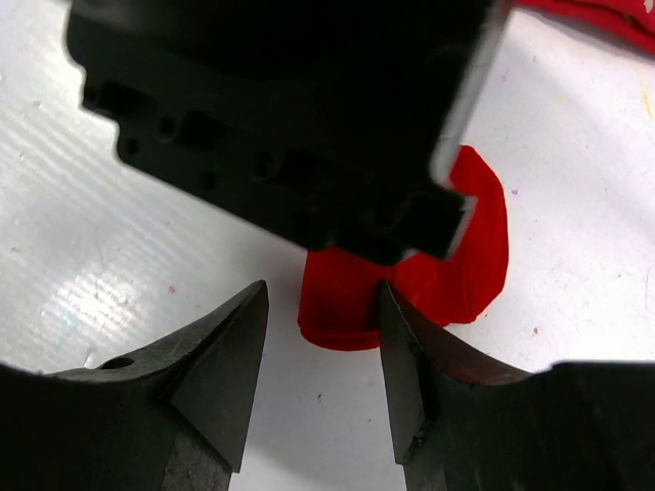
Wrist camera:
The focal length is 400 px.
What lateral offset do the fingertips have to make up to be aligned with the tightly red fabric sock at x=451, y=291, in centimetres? Looks like 5.5 cm to the right.
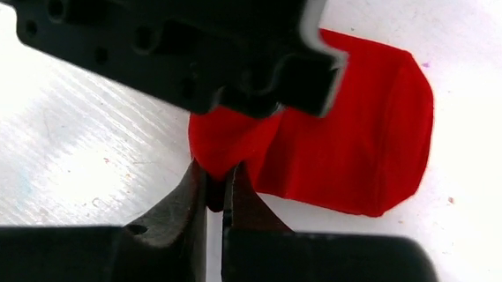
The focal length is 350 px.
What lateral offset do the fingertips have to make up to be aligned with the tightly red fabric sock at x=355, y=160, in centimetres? Looks like 6.1 cm to the right.
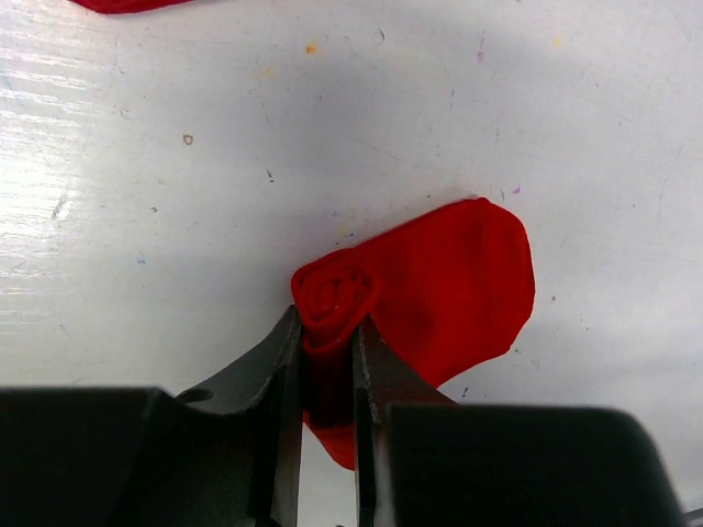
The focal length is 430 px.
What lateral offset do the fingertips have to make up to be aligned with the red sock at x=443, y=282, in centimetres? Looks like 4.2 cm to the right.
